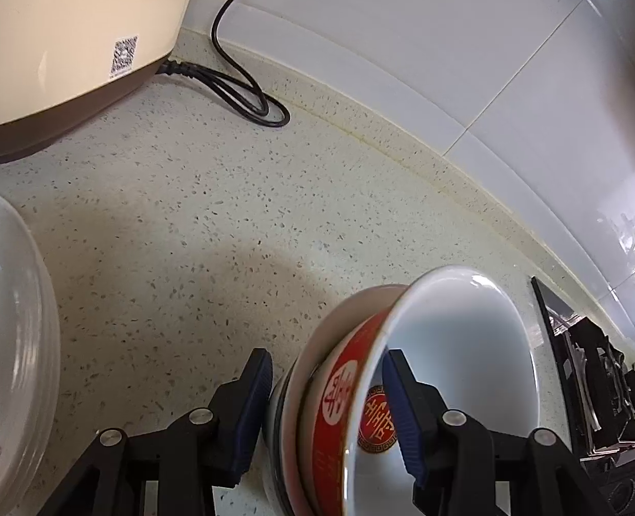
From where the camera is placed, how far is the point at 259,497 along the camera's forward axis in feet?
0.367

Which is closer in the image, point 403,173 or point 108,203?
point 108,203

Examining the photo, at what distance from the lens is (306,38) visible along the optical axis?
310 millimetres

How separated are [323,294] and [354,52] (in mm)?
294

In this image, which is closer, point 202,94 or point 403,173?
point 202,94

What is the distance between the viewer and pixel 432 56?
0.999 ft

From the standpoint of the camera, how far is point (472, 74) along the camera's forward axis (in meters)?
0.308

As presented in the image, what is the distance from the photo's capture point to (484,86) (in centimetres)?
31.6

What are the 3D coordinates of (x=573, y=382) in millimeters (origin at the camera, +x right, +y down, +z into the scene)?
(354, 169, 305)

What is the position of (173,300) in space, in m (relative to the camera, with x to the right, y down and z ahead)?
(-0.075, 0.022, 0.151)

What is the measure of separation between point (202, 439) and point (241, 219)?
0.528 feet

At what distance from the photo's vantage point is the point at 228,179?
0.737 ft

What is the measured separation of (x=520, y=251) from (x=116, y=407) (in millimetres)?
581

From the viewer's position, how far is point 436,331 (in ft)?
0.384

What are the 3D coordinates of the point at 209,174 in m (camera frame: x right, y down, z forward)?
(-0.080, -0.062, 0.219)

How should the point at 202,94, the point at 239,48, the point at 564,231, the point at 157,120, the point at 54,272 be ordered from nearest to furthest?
the point at 54,272
the point at 157,120
the point at 202,94
the point at 239,48
the point at 564,231

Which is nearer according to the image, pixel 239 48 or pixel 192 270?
pixel 192 270

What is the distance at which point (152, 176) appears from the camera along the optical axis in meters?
0.191

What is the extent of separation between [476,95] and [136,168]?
0.382 meters

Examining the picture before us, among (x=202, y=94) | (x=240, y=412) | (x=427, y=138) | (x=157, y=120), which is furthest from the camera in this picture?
(x=427, y=138)

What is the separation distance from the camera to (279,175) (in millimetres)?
257

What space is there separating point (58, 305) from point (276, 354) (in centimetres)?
11.9

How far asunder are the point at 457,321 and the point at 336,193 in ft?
0.619
